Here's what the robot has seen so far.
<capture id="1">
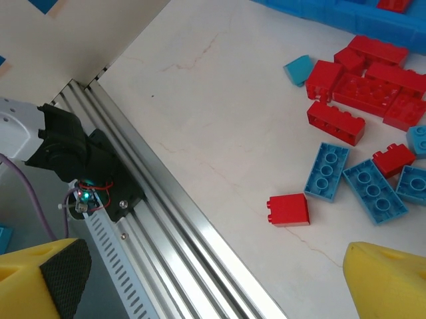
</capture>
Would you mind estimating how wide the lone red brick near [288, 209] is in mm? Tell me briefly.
Approximately 43 mm.
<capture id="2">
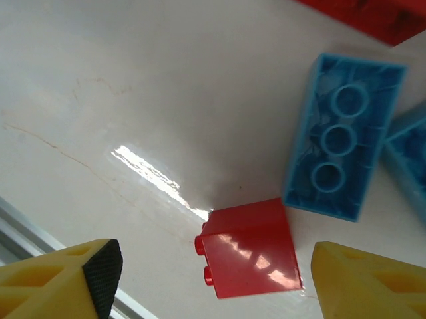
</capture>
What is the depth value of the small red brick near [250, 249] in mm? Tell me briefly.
111 mm from the camera.
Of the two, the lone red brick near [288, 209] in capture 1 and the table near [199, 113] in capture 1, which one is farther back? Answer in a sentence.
The table is further away.
